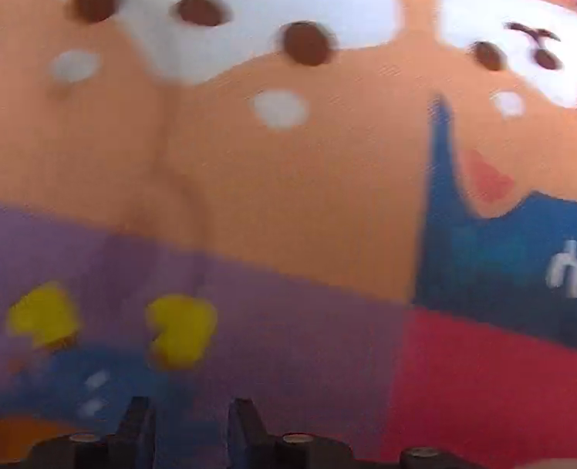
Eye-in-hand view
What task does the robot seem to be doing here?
Unclear; no task is evident
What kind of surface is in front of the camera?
It is a brightly colored surface printed with cartoon-like shapes.
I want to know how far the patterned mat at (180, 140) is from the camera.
0.197 metres.
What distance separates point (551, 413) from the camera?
0.177 metres.
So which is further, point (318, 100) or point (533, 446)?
Point (318, 100).
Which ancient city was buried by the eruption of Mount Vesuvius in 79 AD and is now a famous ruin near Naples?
Pompeii
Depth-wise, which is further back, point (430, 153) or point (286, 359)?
Point (430, 153).
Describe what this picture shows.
A blurry close-up of a colorful cartoon-like print in orange, purple, blue, white and red, with dark gripper parts along the bottom edge.
